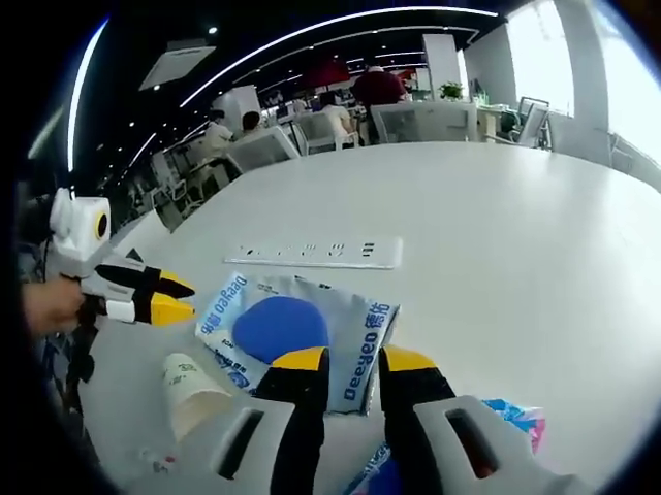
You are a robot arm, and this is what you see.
Of the surface at 180,173 and the surface at 239,298, the one in front from the camera's view is the surface at 239,298.
The surface at 177,161 has a depth from the camera of 351 centimeters.
In this image, the depth of the surface at 474,245 is roughly 25 centimeters.
